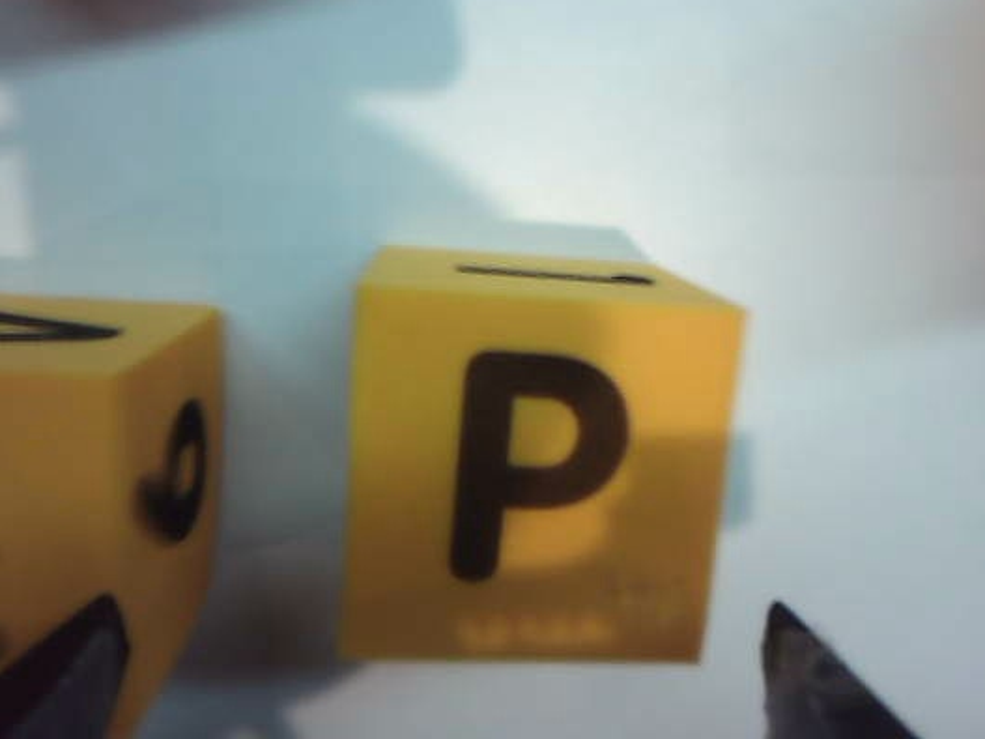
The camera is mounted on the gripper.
Tell me the gap between the fingertips and the yellow block at 541,401.
a: 9 centimeters
b: 3 centimeters
c: 15 centimeters
d: 5 centimeters
Answer: b
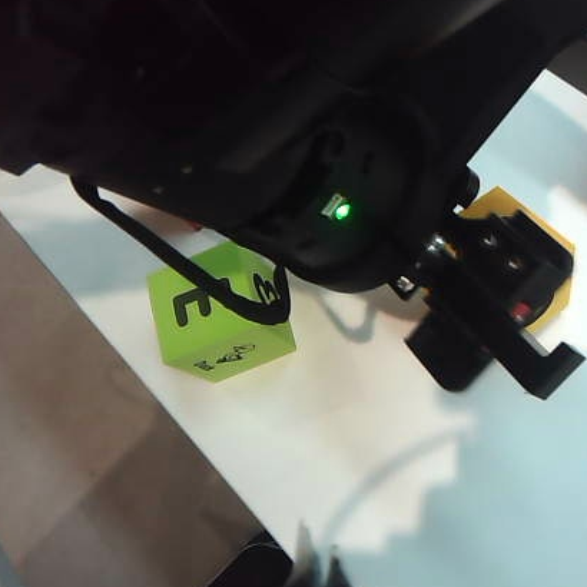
Tell me the gap between the fingertips and the yellow block.
a: 33 centimeters
b: 22 centimeters
Answer: b
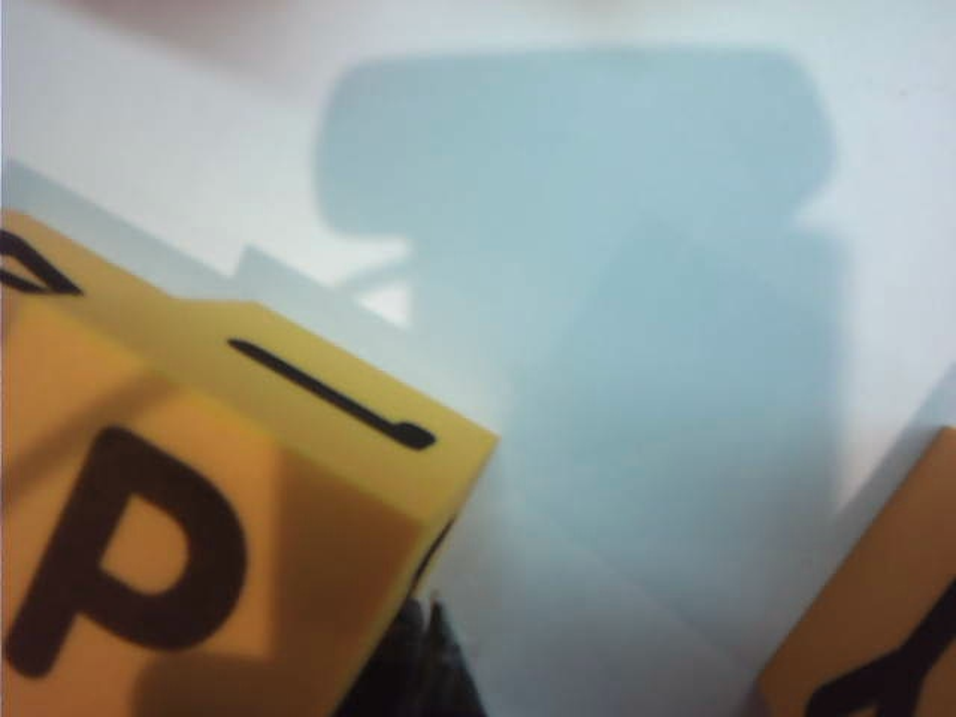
Tell me the gap between the fingertips and the yellow block at 871,650.
a: 13 centimeters
b: 6 centimeters
Answer: b
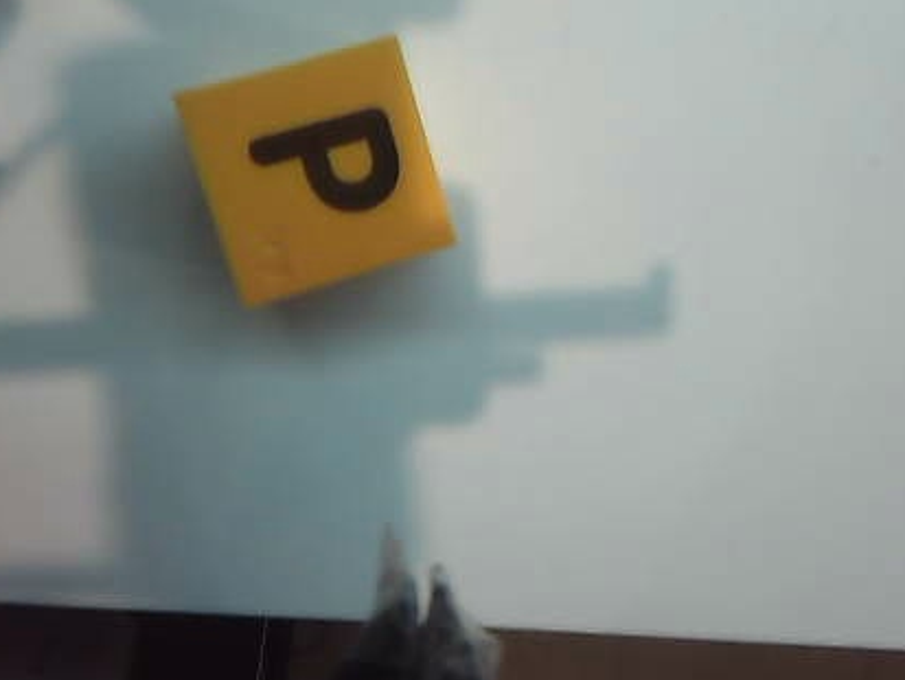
Tell me the gap between the fingertips and the yellow block at 312,159.
a: 14 centimeters
b: 5 centimeters
c: 9 centimeters
Answer: a
